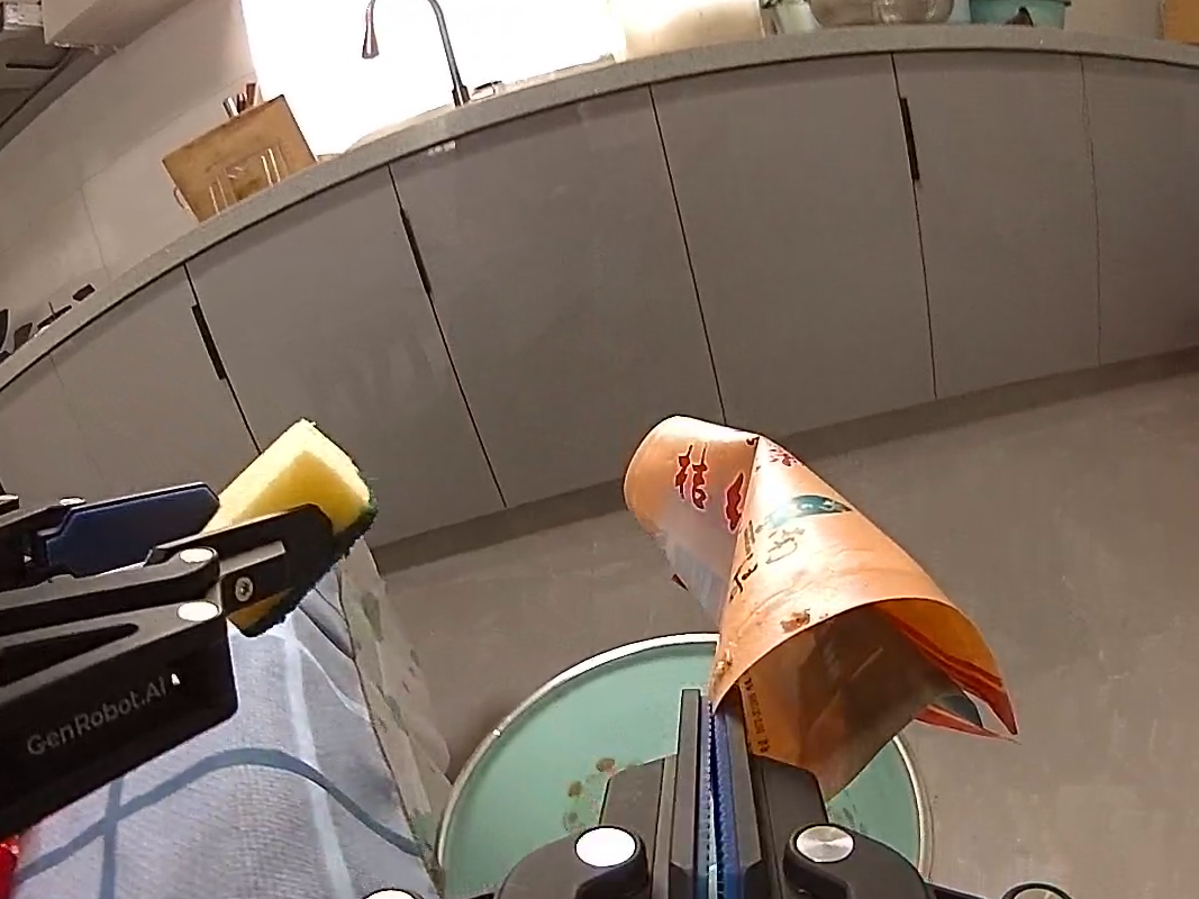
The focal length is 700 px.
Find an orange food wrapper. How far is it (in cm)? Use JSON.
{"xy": [838, 641], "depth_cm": 11.9}
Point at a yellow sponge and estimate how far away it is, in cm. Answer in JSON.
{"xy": [301, 468], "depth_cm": 15.0}
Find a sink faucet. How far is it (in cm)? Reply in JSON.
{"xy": [370, 42], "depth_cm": 96.5}
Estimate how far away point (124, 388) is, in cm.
97.1
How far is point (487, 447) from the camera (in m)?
1.176
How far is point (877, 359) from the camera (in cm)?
119.1
